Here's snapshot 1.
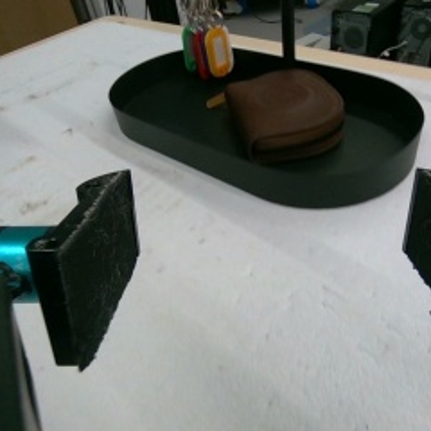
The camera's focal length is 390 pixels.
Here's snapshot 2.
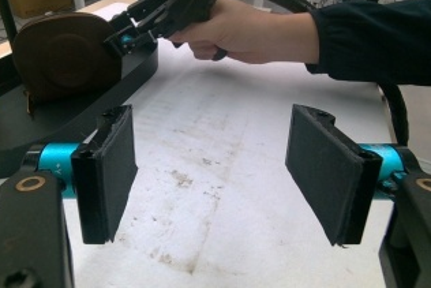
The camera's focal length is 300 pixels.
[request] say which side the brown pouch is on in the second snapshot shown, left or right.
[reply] left
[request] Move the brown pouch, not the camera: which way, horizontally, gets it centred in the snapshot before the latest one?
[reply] left
